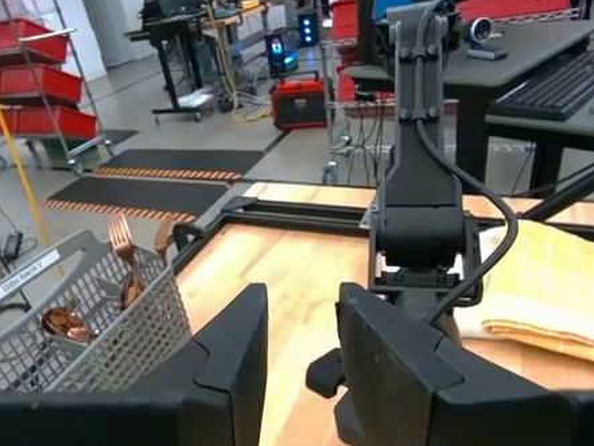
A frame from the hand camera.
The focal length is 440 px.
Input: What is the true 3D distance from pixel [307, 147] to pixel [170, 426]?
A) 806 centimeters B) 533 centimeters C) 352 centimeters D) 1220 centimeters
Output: C
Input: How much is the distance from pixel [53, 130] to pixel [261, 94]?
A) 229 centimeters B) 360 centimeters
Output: A
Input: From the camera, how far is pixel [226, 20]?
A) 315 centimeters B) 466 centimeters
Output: B
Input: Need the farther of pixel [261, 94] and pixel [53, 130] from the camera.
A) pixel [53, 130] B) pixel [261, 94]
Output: B
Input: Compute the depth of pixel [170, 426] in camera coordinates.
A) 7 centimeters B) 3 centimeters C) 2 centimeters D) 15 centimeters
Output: B
